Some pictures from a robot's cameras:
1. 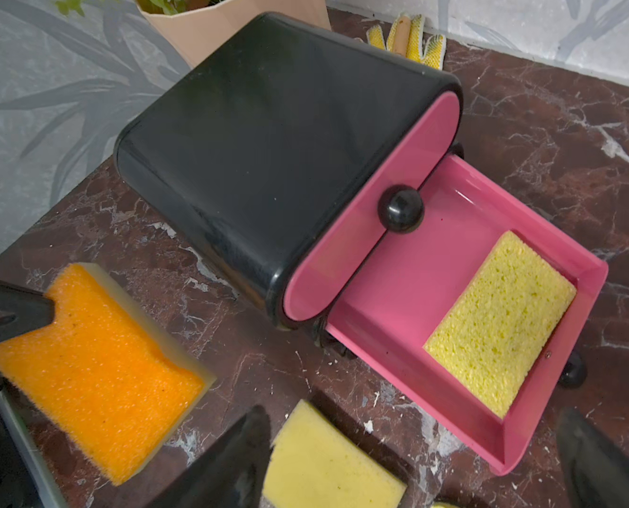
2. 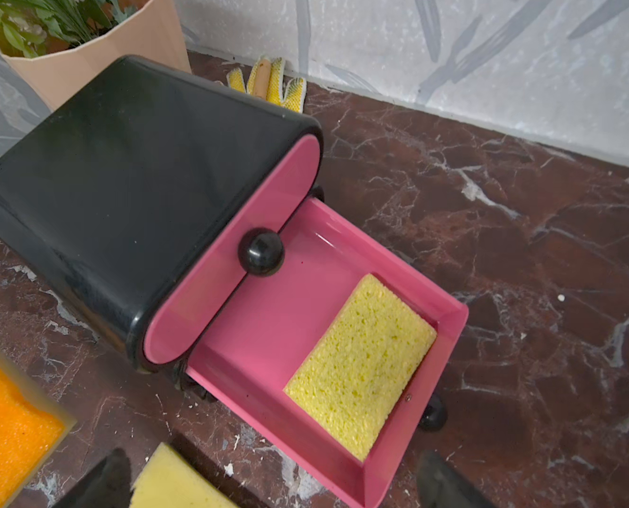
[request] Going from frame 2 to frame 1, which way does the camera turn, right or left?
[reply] left
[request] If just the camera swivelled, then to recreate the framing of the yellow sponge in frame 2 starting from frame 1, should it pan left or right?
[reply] right
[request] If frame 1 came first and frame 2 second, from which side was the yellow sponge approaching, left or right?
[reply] right
